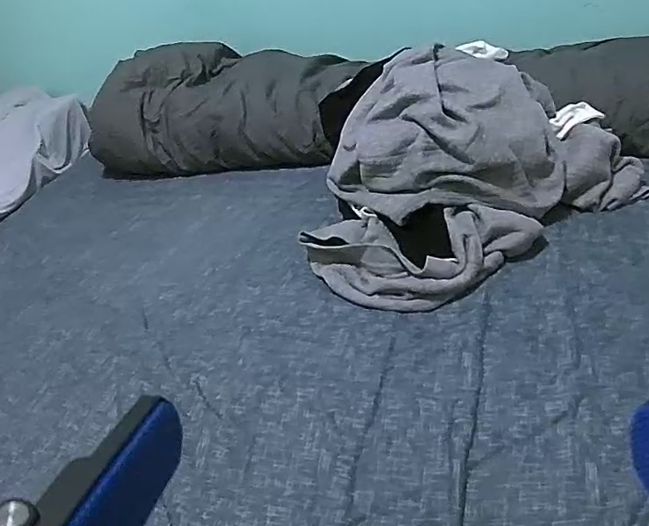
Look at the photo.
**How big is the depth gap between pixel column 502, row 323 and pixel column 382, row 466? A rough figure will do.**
13 centimeters.

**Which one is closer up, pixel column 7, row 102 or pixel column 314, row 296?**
Pixel column 314, row 296.

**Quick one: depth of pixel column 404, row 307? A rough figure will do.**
67 centimeters.

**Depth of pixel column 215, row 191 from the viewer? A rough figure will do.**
105 centimeters.

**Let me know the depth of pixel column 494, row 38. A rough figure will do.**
119 centimeters.

